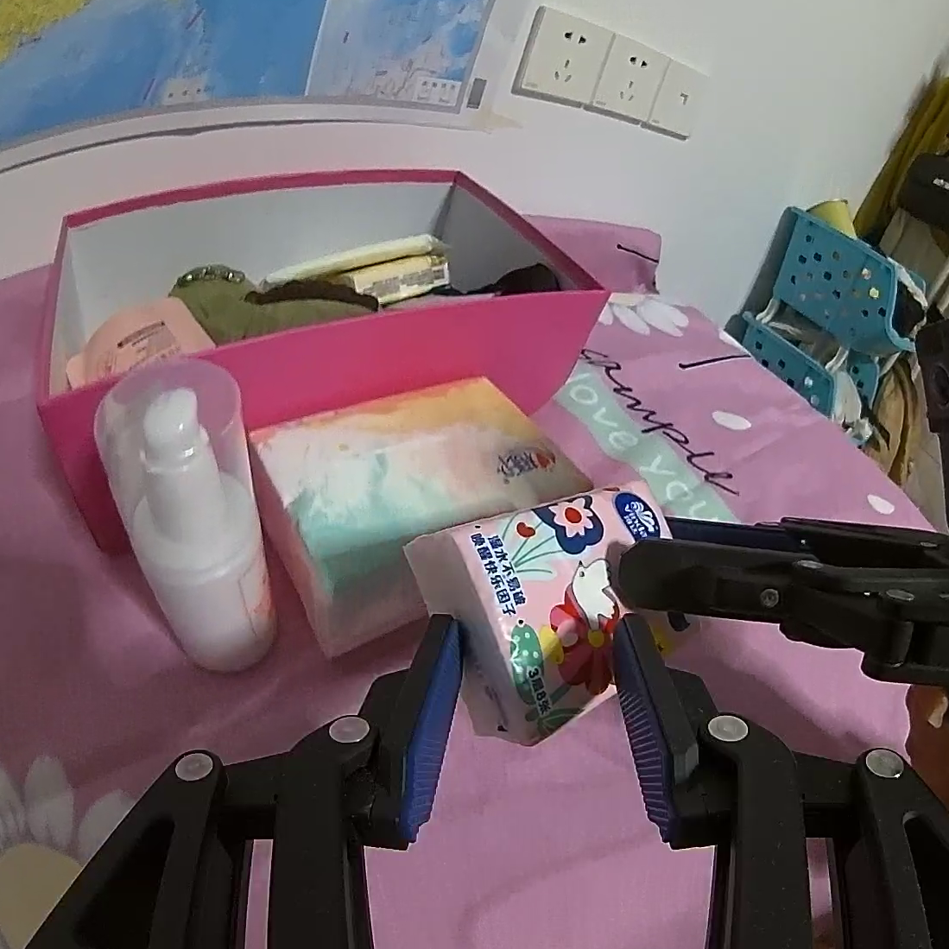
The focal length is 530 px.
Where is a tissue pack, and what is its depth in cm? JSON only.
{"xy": [551, 620], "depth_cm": 11.9}
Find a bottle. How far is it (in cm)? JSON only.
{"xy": [201, 523], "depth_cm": 12.8}
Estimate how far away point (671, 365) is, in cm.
43.7
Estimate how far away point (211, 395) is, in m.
0.121
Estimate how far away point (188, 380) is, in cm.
12.0
